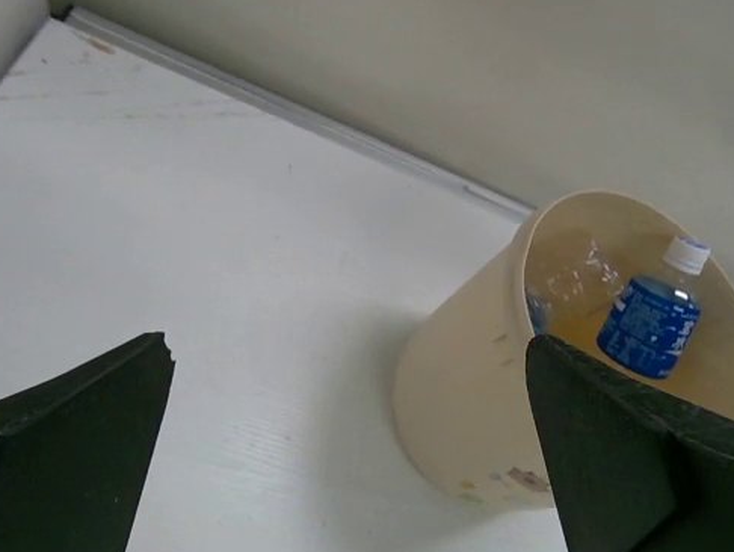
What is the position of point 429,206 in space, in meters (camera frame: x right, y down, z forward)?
(0.077, -0.085, 0.727)

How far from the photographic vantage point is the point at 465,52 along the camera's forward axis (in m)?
0.645

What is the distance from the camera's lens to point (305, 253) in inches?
24.59

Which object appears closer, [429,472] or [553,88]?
[429,472]

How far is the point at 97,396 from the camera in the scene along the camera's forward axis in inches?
4.39

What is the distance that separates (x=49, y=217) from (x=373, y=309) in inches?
12.68

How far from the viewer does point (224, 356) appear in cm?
54.1

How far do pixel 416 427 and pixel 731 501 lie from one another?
18.85 inches

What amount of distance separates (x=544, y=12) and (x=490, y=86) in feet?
0.342

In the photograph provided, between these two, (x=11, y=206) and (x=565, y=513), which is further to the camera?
(x=11, y=206)

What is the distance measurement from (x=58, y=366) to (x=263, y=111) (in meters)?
0.363

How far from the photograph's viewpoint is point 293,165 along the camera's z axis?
0.671 meters

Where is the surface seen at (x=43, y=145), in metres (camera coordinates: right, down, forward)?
(-0.309, -0.124, 0.561)

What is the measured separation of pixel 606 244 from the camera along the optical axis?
1.693 feet

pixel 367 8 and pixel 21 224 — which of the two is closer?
pixel 21 224

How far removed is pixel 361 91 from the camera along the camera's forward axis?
0.713 metres

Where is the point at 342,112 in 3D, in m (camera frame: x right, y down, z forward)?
(-0.031, -0.205, 0.745)

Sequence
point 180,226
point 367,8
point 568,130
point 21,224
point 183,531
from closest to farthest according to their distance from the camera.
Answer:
point 183,531
point 21,224
point 180,226
point 367,8
point 568,130

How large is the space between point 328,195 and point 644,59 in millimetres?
366

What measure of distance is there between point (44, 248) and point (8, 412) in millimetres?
483

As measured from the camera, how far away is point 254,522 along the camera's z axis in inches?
19.25

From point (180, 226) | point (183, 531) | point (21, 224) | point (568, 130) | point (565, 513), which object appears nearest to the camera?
point (565, 513)

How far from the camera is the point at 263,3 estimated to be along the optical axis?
638 mm
